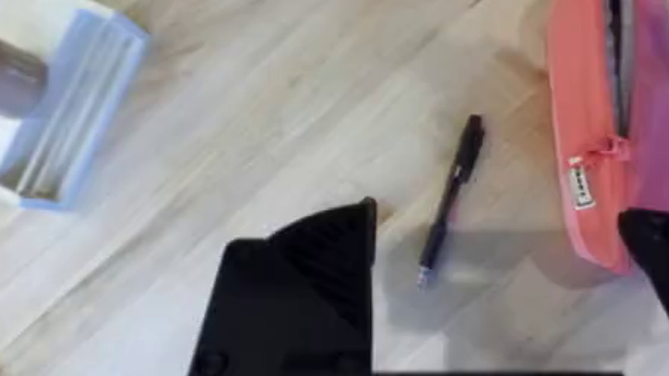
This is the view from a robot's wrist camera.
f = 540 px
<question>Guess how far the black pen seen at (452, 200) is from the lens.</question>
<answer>Around 41.8 centimeters.</answer>
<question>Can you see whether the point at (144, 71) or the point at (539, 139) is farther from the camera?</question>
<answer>That would be the point at (144, 71).</answer>
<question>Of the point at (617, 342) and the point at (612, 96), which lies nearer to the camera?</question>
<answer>That's the point at (612, 96).</answer>
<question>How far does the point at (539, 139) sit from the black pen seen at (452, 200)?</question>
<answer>They're about 8.5 centimeters apart.</answer>
